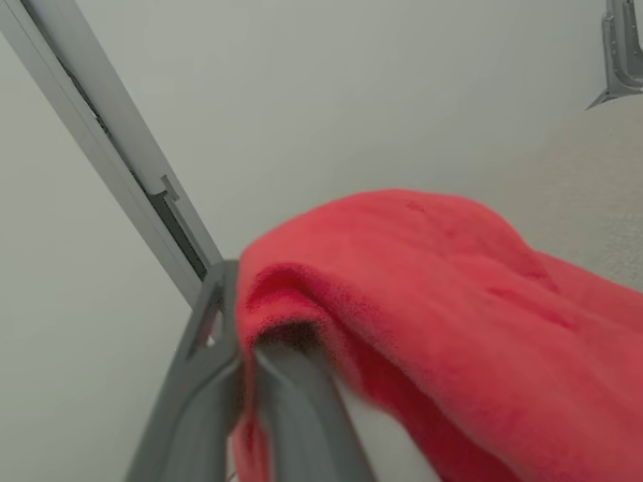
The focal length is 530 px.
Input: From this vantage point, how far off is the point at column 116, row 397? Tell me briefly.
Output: 0.596 m, roughly.
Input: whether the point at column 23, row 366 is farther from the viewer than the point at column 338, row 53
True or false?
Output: false
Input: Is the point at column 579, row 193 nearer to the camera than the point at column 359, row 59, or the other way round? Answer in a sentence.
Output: The point at column 579, row 193 is nearer the lens.
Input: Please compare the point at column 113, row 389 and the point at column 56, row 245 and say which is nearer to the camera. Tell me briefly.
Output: Looks like the point at column 56, row 245.
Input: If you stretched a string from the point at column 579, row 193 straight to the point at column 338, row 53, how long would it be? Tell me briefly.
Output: Straight line: 0.350 m.
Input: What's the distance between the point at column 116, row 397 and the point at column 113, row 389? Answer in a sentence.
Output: The distance is about 0.012 m.
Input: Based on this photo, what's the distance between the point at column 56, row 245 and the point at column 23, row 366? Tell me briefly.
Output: Best guess: 0.133 m.
